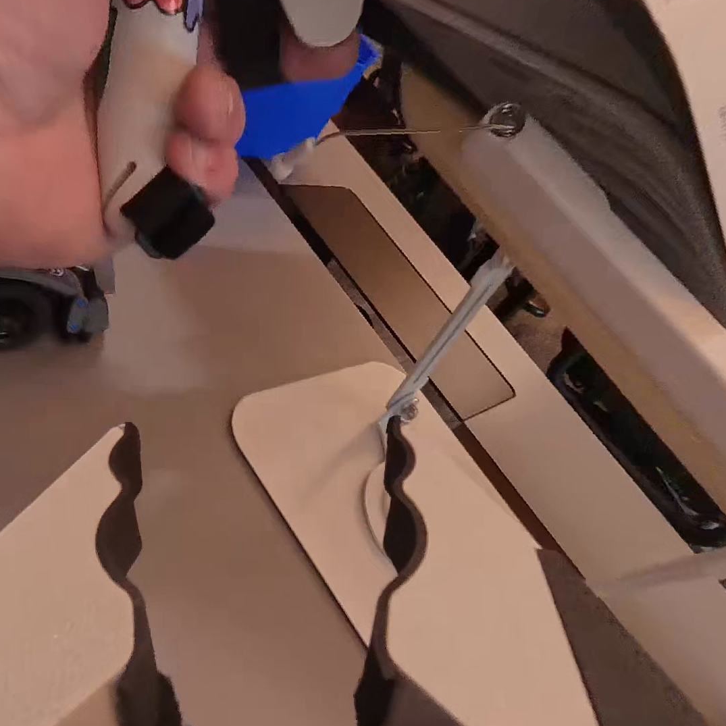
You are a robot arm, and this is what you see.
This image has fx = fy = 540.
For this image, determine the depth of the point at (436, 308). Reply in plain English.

The point at (436, 308) sits 51.8 cm from the camera.

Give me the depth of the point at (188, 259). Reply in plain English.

The camera's distance to the point at (188, 259) comes out to 36.6 cm.

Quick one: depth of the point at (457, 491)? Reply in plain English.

The point at (457, 491) sits 10.6 cm from the camera.

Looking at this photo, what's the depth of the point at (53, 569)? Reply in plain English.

Looking through the camera, the point at (53, 569) is about 7.2 cm away.

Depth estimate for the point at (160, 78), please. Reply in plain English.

Measured from the camera, the point at (160, 78) is 17.5 cm away.

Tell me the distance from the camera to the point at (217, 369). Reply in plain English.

The camera is separated from the point at (217, 369) by 31.6 cm.

